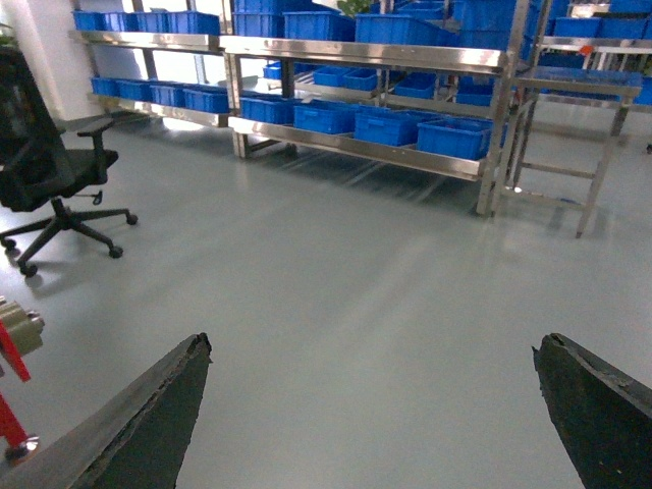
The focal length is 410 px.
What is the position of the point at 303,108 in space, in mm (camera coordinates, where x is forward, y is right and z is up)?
(2666, -192, 944)

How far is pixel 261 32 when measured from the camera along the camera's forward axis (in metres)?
2.601

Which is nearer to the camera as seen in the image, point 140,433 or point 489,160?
point 140,433

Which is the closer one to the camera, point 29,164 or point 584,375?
point 584,375

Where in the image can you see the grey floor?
(337, 275)

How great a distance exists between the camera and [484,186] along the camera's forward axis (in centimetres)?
233.6

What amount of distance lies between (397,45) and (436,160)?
2.089ft

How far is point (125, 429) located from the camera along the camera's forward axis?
0.222 feet

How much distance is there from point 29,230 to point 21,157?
1.943 feet

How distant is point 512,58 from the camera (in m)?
1.971

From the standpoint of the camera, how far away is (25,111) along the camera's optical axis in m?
1.594

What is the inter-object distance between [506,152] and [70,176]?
216.3 cm

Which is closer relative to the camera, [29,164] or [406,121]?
[29,164]

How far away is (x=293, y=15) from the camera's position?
2.420m

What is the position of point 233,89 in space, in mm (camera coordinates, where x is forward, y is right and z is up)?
(3007, -726, 1209)

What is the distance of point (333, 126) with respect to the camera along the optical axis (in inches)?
102.64

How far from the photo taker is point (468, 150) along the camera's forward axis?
86.53 inches

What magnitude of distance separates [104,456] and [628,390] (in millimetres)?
94
